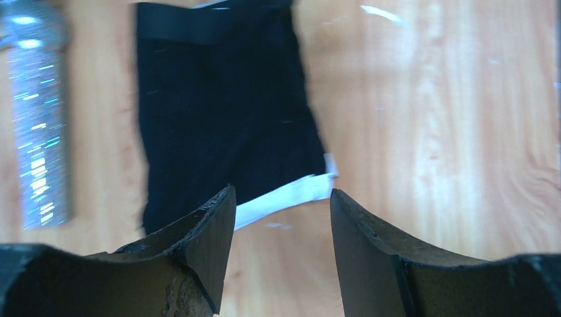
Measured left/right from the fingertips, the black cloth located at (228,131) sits 4.8 cm left.
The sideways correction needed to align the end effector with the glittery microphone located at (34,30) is 24.3 cm left.
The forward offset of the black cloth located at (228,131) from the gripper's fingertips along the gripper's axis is 9.5 cm.
